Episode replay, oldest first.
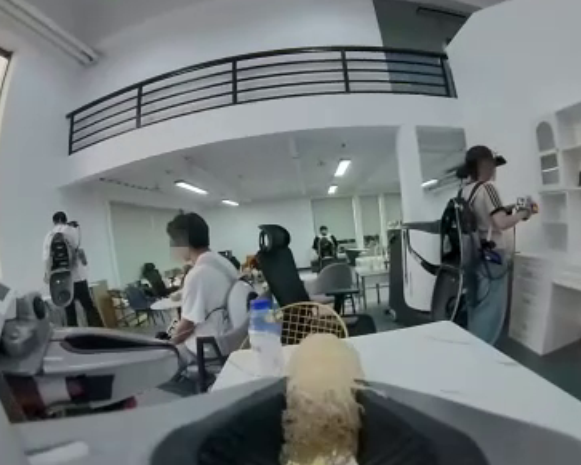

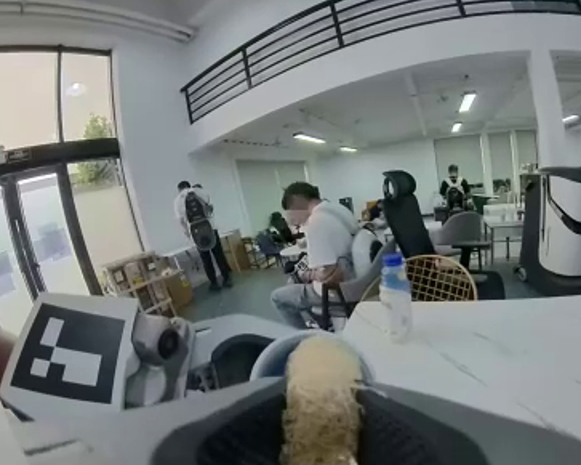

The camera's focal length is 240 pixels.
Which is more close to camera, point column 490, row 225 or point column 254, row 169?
Point column 490, row 225 is in front.
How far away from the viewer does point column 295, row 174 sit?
It's 22.6 feet away.
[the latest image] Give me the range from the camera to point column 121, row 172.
Maybe 11.7 feet.
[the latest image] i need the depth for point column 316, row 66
Roughly 9.0 feet from the viewpoint.
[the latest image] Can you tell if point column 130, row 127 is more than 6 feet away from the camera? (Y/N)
Y
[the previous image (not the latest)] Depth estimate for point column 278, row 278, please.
Roughly 4.4 feet.
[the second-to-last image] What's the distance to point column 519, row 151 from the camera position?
Approximately 5.7 feet.
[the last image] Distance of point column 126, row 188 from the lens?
Roughly 11.8 feet from the viewpoint.
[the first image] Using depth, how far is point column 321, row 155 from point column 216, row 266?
Roughly 11.9 feet in a straight line.
